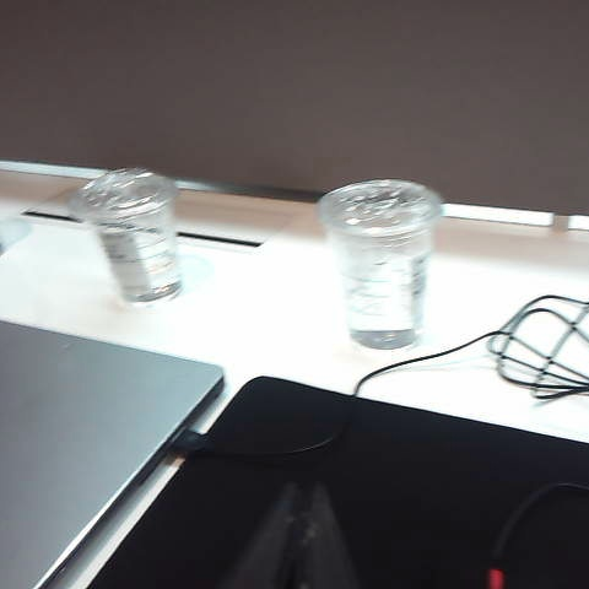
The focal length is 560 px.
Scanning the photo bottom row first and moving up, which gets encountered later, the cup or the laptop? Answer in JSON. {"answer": "the cup"}
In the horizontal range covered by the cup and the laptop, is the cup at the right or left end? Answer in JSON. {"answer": "right"}
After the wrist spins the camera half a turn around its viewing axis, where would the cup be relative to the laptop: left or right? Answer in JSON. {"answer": "left"}
